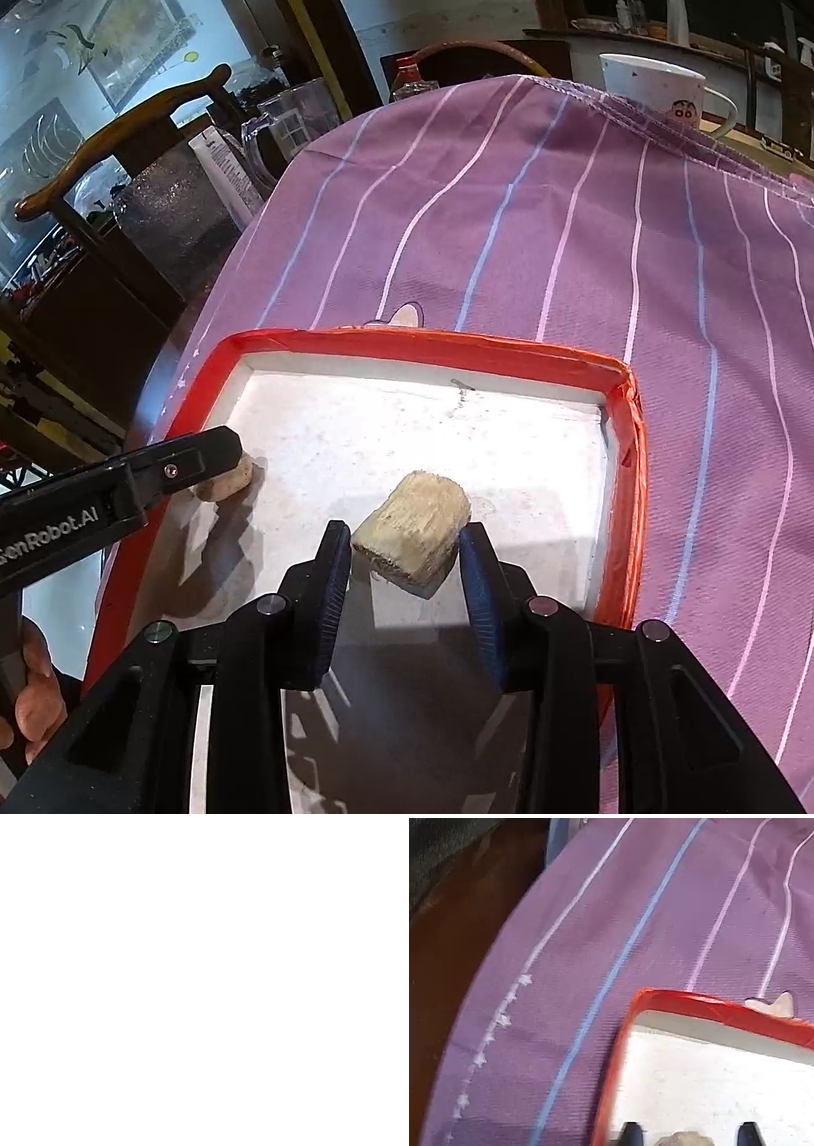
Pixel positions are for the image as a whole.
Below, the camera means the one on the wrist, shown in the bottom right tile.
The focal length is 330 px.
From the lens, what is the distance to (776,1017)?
14.2cm

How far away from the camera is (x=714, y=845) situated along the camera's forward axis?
0.211m

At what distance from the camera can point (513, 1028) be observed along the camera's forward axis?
0.156m

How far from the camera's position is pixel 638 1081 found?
147 millimetres

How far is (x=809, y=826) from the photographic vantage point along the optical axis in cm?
25.3

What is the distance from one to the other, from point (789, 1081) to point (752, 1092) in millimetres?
26

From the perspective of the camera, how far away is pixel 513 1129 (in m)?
0.130

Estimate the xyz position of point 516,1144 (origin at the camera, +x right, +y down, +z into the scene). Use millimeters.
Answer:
(-44, 67, 126)

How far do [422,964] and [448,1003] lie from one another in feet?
0.154

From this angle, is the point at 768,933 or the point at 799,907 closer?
the point at 768,933

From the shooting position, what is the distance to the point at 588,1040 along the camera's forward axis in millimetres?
157

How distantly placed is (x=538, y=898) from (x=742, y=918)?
125 millimetres

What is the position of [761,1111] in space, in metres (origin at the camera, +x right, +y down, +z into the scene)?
(0.073, 0.063, 0.141)

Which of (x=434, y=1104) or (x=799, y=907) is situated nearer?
(x=434, y=1104)

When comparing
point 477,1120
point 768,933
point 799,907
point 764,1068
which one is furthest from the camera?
point 799,907

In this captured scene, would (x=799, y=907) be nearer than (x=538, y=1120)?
No

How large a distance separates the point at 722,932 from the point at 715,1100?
0.337 feet

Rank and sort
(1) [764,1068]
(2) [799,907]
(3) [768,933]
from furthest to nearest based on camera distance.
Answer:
(2) [799,907] → (3) [768,933] → (1) [764,1068]

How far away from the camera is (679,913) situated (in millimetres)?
197

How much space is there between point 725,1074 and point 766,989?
0.063 m

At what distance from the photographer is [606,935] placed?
0.611ft

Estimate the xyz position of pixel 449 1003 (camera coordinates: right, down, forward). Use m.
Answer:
(-0.107, 0.009, 0.198)

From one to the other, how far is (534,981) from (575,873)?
7.2cm
